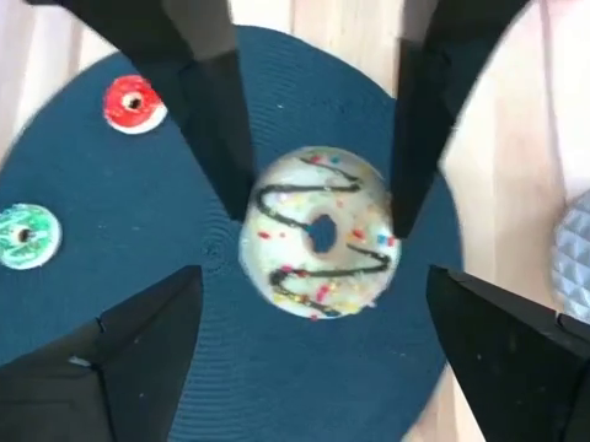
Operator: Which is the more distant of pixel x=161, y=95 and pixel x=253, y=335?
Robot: Pixel x=253, y=335
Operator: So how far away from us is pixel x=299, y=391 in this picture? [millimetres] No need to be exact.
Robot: About 287mm
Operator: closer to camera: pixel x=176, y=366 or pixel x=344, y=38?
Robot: Pixel x=176, y=366
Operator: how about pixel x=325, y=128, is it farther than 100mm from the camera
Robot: Yep
